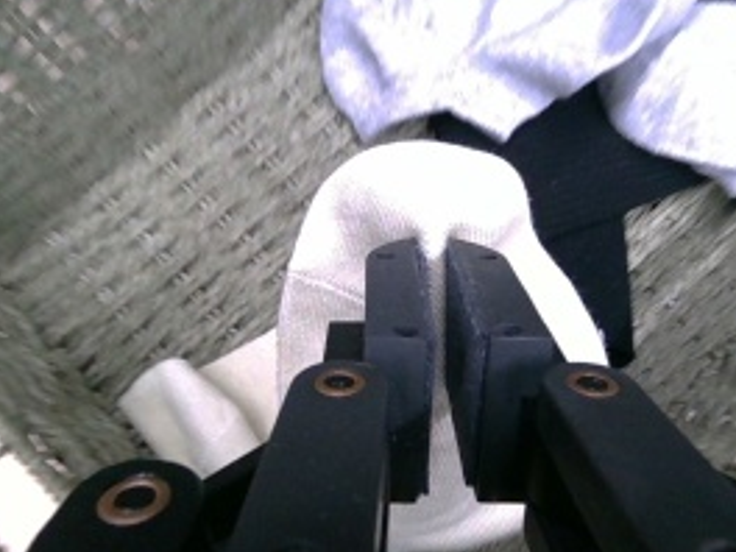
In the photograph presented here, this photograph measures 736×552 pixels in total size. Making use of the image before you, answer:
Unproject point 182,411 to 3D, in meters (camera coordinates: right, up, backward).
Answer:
(-0.065, -0.048, -0.213)

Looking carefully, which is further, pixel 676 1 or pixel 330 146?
pixel 330 146

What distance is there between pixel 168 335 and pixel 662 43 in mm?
209

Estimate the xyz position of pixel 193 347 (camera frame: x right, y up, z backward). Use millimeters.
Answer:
(-66, -27, -233)

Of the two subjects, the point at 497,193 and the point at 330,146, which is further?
the point at 330,146

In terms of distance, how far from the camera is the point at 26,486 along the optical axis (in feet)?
0.529

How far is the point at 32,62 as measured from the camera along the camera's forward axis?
0.720 ft

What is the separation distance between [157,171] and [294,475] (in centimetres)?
20.1

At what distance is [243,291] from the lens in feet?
0.771

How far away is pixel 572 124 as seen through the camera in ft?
0.732

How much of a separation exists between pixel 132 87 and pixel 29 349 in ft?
0.348

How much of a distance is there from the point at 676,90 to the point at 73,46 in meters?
0.217

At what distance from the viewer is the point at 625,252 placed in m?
0.222

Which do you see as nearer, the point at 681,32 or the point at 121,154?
the point at 681,32

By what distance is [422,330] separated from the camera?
8.7cm

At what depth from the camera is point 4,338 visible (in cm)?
20.2

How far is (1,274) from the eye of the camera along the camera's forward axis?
0.772 ft

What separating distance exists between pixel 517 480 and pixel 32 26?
0.214 m

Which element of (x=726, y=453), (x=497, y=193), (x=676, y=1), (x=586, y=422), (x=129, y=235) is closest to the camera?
(x=586, y=422)

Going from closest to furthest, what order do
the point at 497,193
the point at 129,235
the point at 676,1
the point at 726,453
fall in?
the point at 497,193, the point at 726,453, the point at 676,1, the point at 129,235

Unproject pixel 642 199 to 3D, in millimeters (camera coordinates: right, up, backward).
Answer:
(102, 28, -221)

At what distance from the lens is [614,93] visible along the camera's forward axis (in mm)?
221

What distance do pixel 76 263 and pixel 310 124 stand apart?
0.105 metres
